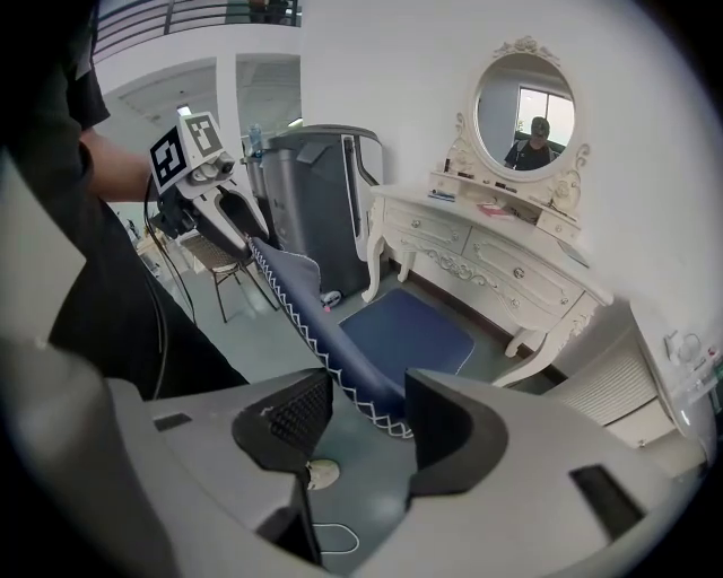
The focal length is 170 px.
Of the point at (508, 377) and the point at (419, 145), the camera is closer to the point at (508, 377).
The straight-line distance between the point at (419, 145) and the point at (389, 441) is 154.7 cm.
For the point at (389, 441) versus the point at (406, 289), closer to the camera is the point at (389, 441).
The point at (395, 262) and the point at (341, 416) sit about 115.5 cm from each other.
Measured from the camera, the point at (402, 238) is 72.7 cm away.
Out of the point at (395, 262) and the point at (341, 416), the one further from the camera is the point at (395, 262).
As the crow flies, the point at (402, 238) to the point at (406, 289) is 68.5 cm.
